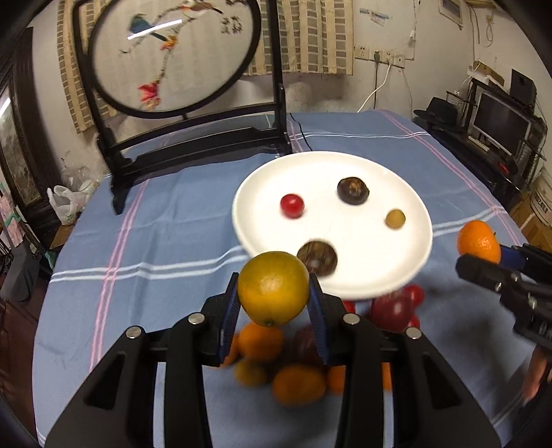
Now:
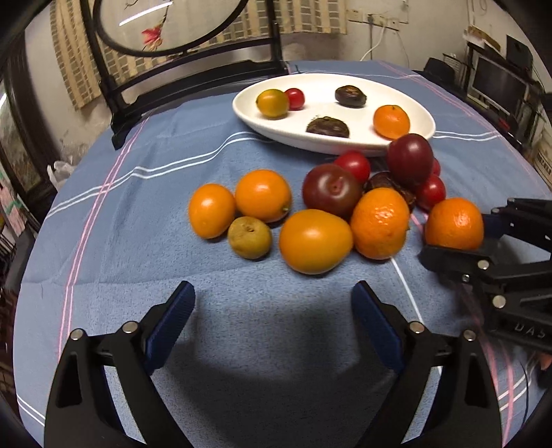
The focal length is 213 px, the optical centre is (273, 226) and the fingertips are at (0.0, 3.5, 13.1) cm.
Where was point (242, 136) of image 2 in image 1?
[241, 253]
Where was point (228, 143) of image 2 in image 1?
[228, 260]
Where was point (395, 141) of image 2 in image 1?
[383, 298]
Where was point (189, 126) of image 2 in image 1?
[190, 210]
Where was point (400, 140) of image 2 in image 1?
[387, 301]
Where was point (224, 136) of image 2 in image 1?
[225, 243]
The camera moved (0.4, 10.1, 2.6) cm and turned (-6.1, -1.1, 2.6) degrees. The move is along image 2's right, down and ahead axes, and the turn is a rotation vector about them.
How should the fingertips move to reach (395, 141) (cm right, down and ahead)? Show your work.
Same point in image 1: (383, 298)
Lens distortion: too large to triangulate
Depth ≈ 12.4 cm
Right of the camera ≈ 8.7 cm
Down from the camera ≈ -6.1 cm
From the fingertips = (right, down, depth) - fingertips = (8.7, -6.1, 12.4) - (0.0, 3.5, 13.1) = (8.7, -9.6, -0.7) cm
Between the fingers? no
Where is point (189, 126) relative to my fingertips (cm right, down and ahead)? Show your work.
Same point in image 1: (190, 210)
Lens distortion: too large to triangulate
Depth ≈ 27.7 cm
Right of the camera ≈ -12.7 cm
Down from the camera ≈ -15.2 cm
From the fingertips = (right, down, depth) - fingertips = (-12.7, -15.2, 27.7) - (0.0, 3.5, 13.1) = (-12.7, -18.7, 14.6) cm
Between the fingers? no
